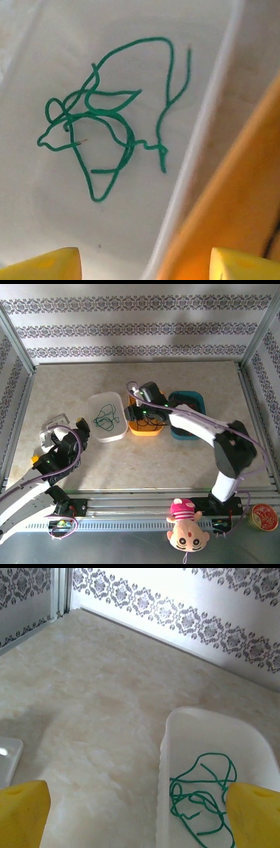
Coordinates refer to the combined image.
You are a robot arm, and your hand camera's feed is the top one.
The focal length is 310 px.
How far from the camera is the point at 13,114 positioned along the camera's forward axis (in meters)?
0.246

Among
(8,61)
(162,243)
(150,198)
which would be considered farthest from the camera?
(8,61)

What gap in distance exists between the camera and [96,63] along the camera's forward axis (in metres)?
0.291

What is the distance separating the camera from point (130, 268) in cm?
22.6

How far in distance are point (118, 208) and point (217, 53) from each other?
0.146 metres

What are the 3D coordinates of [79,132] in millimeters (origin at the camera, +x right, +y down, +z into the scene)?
(-54, -6, 277)

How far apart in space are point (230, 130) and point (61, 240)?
6.36 inches

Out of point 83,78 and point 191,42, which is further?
point 83,78

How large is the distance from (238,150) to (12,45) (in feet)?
0.954

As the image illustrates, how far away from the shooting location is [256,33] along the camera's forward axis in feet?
0.799

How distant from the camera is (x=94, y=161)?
0.263 m

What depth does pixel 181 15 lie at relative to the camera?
0.248m

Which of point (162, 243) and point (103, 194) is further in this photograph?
point (103, 194)

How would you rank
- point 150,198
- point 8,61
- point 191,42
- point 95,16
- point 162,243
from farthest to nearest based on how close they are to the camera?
1. point 8,61
2. point 95,16
3. point 191,42
4. point 150,198
5. point 162,243

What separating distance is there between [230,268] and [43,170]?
0.754 feet

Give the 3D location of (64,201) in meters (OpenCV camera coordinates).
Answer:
(-0.064, 0.053, 0.263)

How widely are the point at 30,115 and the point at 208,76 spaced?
0.150 metres

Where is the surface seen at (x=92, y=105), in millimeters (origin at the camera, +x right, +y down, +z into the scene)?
(-43, -31, 279)

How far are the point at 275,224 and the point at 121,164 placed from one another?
0.121 metres

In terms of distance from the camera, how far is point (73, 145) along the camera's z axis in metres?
0.272

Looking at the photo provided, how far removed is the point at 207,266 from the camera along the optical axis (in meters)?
0.200

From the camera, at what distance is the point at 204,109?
0.172 m

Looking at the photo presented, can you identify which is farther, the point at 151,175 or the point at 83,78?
the point at 83,78
